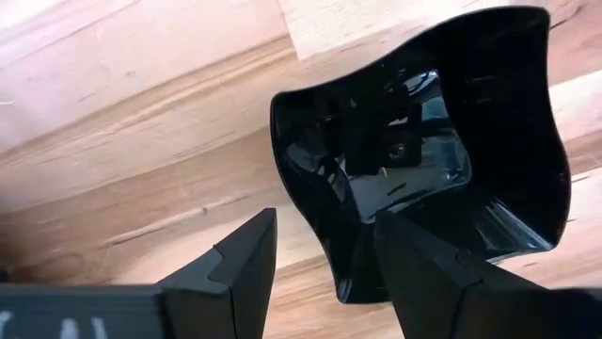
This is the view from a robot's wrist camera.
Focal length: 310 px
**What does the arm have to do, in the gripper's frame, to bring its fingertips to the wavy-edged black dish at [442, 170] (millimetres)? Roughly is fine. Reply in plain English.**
I can touch the wavy-edged black dish at [442, 170] with my fingertips by moving 45mm right, 15mm up and 17mm forward.

